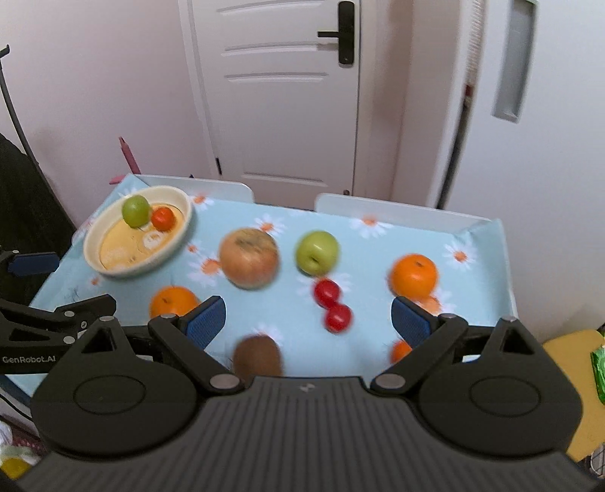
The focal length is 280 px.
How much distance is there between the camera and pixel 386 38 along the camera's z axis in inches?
34.80

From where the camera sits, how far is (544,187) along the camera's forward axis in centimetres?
35.9

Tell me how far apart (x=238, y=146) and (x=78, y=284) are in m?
1.211

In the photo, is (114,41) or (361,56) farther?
(361,56)

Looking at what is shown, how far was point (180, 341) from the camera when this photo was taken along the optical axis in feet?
0.235

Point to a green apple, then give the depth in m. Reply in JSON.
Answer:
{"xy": [317, 253], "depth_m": 0.325}

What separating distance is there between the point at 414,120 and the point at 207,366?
790 mm

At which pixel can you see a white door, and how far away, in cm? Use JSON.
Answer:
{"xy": [279, 94], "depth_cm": 117.3}

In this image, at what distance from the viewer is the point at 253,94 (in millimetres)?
1200

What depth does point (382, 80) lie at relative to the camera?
1.014 metres

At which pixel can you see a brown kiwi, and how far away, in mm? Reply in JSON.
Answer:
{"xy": [258, 357], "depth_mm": 241}

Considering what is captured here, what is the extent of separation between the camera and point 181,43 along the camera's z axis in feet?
3.377

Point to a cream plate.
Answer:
[113, 265]

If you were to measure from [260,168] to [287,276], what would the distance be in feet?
4.025

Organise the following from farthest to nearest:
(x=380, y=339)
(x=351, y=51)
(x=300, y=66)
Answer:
(x=300, y=66) > (x=351, y=51) > (x=380, y=339)

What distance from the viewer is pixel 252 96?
47.58 inches

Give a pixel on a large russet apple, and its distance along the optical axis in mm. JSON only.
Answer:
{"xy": [248, 259], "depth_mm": 300}

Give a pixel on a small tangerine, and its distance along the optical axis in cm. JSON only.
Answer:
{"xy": [163, 218], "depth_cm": 39.7}

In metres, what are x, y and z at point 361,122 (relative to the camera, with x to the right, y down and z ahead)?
(0.245, -0.489, 1.175)

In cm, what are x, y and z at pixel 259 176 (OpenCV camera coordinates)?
(-26.2, -30.8, 153.5)

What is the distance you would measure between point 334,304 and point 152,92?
1179 millimetres

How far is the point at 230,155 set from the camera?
4.844 ft
